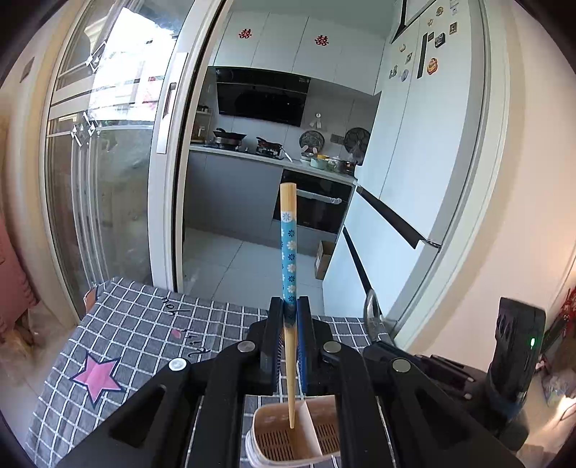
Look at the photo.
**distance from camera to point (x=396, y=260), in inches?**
Roughly 25.5 in.

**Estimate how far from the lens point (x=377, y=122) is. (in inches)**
Roughly 41.9 in.

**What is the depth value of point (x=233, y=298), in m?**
Roughly 1.352 m.

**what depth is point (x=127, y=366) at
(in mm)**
Roughly 281 mm.

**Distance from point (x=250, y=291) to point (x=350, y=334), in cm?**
Roughly 103.6 cm.

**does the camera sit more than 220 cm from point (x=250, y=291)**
Nope.

